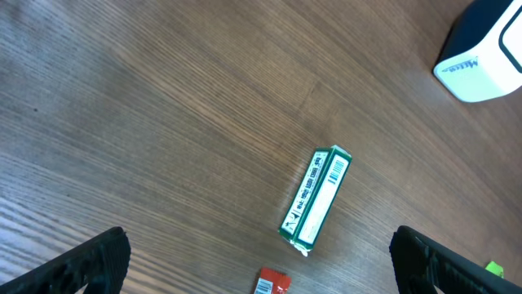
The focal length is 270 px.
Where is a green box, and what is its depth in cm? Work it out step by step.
Location: (303, 221)
Edge pixels: (293, 244), (338, 146)
Size in pixels = sqrt((338 - 293)^2 + (244 - 146)^2) = 108 px
Actual size: about 9.9 cm
Distance = focal length * actual size / size in pixels = 270 * 9.9 / 108 = 24.8 cm
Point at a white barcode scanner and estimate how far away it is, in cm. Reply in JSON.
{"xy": [477, 69], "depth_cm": 30.8}
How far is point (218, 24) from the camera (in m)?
0.237
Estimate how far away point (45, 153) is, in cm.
19.1
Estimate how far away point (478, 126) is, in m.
0.384
